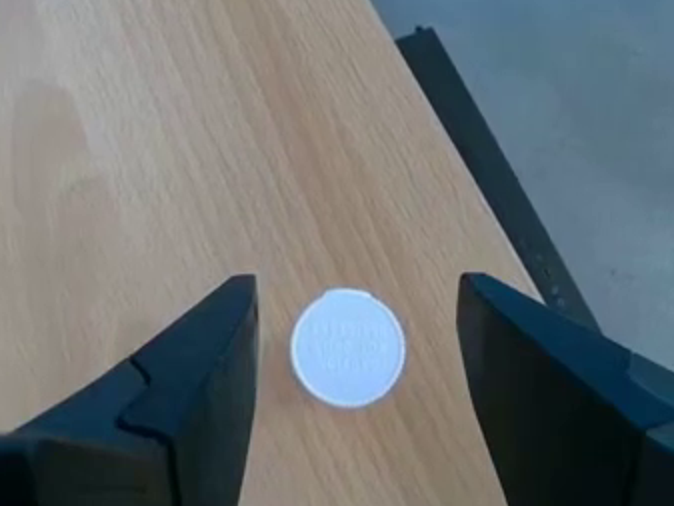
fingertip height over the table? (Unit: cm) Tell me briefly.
I'd estimate 10.3 cm.

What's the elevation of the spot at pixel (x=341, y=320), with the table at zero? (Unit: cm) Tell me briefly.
Its height is 6.2 cm.

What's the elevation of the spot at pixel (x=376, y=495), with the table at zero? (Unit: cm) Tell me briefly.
Its height is 0.0 cm.

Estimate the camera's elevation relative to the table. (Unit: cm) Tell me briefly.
The camera is at 21.3 cm.

